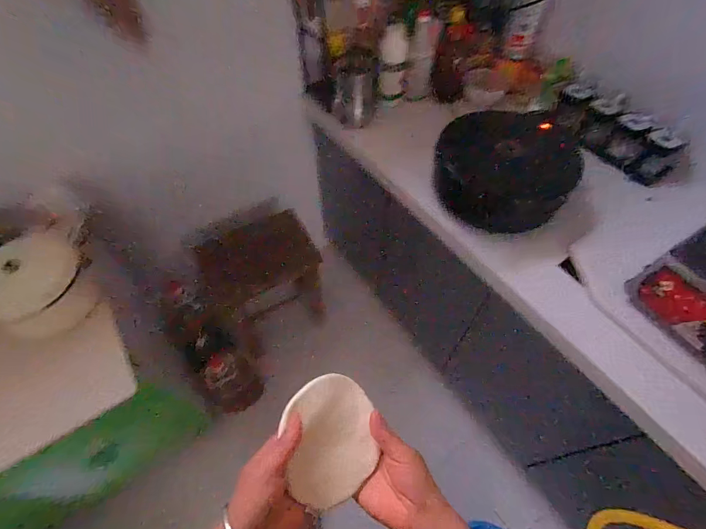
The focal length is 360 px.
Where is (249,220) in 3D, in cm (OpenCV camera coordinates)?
(-34.2, -14.5, 118.6)

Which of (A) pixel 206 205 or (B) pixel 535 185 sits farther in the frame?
(A) pixel 206 205

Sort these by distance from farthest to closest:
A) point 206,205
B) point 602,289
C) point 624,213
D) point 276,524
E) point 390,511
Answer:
point 206,205 → point 624,213 → point 602,289 → point 390,511 → point 276,524

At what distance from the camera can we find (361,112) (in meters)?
1.004

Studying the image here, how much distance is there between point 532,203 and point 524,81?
1.467 ft

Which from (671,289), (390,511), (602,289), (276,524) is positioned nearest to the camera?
(276,524)

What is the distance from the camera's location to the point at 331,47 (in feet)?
3.048

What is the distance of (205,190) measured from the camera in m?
1.095

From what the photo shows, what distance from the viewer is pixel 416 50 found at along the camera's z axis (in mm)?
1019

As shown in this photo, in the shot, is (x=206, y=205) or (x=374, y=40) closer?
(x=374, y=40)

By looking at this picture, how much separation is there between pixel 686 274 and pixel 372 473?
63.9 centimetres

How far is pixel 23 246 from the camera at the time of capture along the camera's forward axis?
2.313ft

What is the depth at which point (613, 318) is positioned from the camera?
69.8 cm

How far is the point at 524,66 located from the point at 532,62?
0.070 ft

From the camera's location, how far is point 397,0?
3.104 feet

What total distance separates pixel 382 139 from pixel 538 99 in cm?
45.1

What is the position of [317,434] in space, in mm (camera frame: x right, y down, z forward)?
(-39, 183, 387)

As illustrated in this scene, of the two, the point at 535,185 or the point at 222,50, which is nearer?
the point at 535,185

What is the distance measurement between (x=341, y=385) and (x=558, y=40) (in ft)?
3.458

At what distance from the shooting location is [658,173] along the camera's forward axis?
88.0 cm

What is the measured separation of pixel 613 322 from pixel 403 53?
0.850 m

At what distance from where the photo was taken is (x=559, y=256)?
77.9 centimetres

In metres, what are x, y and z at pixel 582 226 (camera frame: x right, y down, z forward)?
(0.481, -0.079, 0.757)
